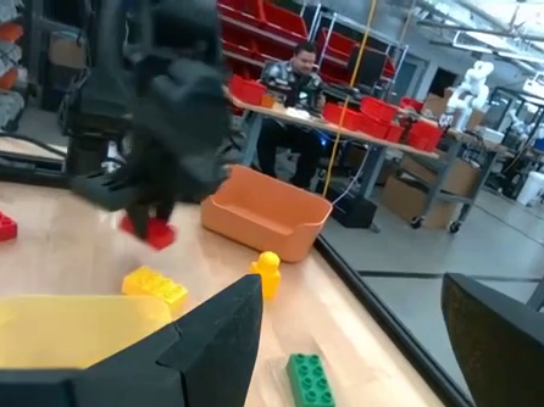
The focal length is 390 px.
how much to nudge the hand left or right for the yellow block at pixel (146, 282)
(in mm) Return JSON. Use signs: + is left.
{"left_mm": 188}

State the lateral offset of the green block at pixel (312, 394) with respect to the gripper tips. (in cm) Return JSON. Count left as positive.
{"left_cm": 1.1}

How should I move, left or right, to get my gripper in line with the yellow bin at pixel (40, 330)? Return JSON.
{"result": "left"}

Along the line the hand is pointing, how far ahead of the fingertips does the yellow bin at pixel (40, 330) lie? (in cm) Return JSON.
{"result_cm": 15.8}

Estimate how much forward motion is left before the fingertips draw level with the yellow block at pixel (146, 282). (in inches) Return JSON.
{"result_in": 10.8}

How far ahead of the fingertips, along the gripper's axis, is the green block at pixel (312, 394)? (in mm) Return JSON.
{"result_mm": 185}

